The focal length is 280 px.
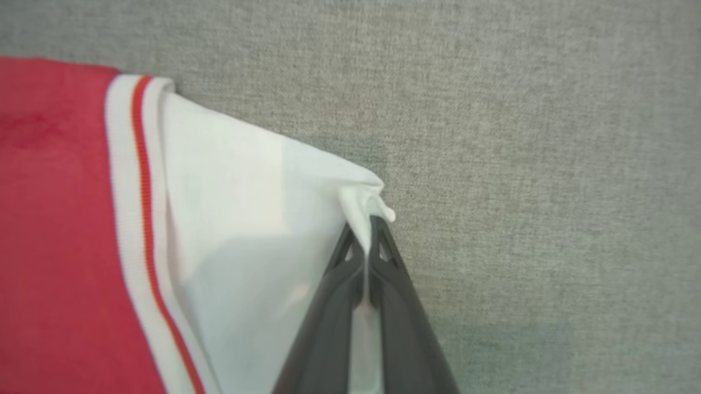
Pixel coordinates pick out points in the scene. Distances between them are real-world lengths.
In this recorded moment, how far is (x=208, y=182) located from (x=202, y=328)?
4.8 centimetres

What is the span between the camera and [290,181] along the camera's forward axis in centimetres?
8.9

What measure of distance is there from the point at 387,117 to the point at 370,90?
10 millimetres

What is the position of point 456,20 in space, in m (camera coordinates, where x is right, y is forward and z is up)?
(0.035, 0.092, 0.058)

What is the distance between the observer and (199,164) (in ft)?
0.285

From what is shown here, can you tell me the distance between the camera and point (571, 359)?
0.104m

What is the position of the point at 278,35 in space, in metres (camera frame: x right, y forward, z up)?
(-0.023, 0.089, 0.051)

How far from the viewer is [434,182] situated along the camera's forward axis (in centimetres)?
9.5

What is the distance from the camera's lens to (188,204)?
0.288 ft

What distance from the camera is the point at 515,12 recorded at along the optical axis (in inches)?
3.65

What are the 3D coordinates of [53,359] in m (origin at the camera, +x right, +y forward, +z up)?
(-0.094, 0.085, -0.052)

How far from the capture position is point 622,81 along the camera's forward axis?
9.7 cm

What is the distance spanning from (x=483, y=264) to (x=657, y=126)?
0.085 meters

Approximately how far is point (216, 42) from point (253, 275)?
0.074 metres

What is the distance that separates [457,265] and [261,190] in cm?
7.0

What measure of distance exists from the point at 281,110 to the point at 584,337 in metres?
0.139

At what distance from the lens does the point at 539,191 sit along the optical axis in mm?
97

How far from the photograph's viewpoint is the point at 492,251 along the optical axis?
0.098 m
